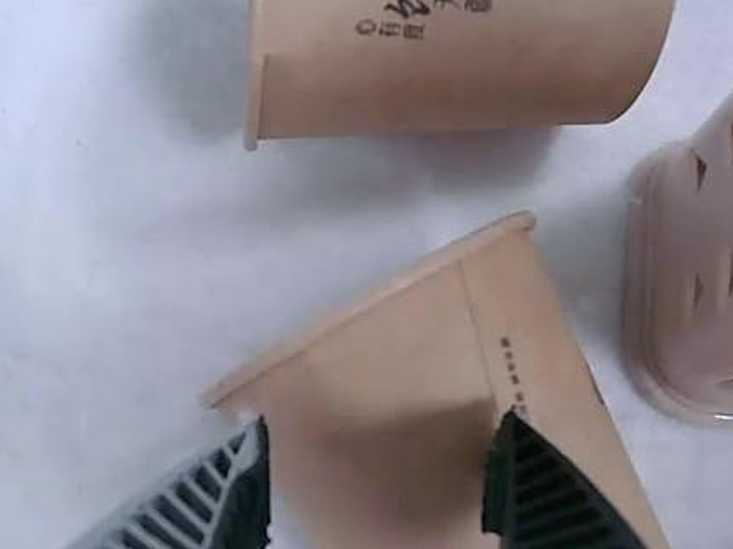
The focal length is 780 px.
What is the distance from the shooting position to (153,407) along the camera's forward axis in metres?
0.187

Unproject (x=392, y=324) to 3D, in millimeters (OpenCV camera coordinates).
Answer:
(5, 9, 139)

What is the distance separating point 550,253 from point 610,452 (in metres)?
0.065

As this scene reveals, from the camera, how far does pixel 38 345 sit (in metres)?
0.189

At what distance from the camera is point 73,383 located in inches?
7.37

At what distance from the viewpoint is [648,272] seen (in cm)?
19.7

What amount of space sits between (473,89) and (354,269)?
2.18 inches

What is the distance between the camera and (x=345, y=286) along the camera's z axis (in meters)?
0.197

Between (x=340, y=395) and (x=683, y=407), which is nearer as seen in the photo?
(x=340, y=395)

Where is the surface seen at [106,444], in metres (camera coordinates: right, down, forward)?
(-0.063, 0.041, 0.184)

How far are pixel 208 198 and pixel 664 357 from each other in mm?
117

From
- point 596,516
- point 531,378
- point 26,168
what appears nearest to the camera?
point 596,516

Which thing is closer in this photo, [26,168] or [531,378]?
[531,378]

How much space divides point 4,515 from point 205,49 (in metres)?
0.129

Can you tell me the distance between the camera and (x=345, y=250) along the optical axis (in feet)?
0.655

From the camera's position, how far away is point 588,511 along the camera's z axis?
0.346ft

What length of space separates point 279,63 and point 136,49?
0.078 metres

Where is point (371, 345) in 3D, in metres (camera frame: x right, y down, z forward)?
(0.001, 0.013, 0.138)

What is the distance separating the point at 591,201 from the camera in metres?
0.207

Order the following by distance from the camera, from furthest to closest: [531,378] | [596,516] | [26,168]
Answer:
[26,168]
[531,378]
[596,516]

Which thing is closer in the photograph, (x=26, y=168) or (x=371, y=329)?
(x=371, y=329)

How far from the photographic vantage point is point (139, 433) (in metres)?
0.185

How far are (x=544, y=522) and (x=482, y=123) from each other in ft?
0.336
